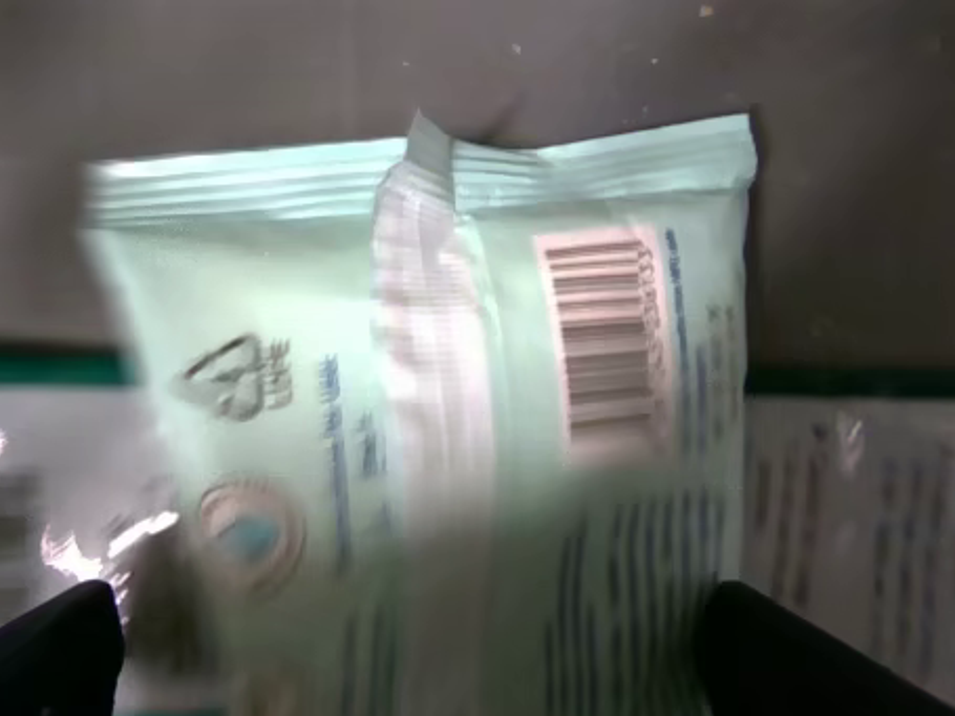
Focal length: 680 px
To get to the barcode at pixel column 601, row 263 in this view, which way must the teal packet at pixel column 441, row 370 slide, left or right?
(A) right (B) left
(A) right
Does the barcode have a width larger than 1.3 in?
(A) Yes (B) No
(B) No
